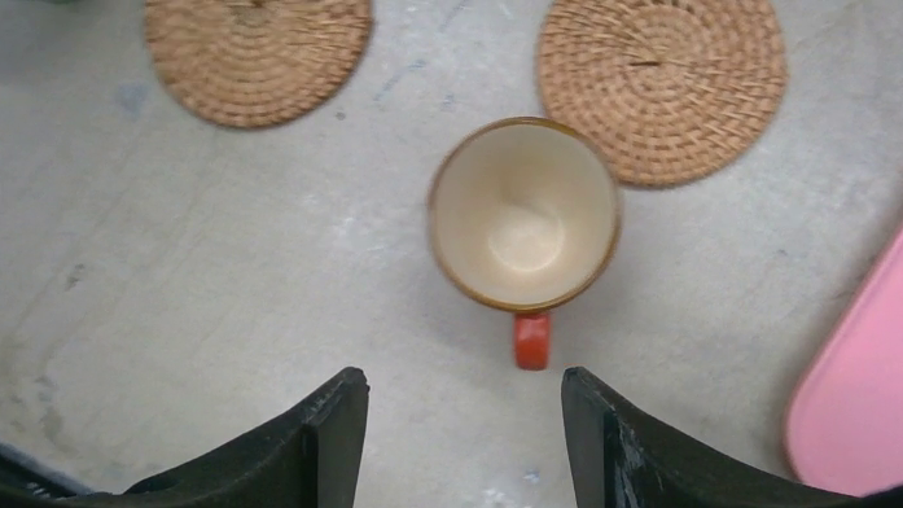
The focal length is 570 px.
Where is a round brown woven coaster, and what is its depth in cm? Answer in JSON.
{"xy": [663, 71], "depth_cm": 22.7}
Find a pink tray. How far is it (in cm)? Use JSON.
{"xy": [901, 402], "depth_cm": 21.8}
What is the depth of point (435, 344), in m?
0.245
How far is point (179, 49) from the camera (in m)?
0.253
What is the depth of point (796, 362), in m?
0.227
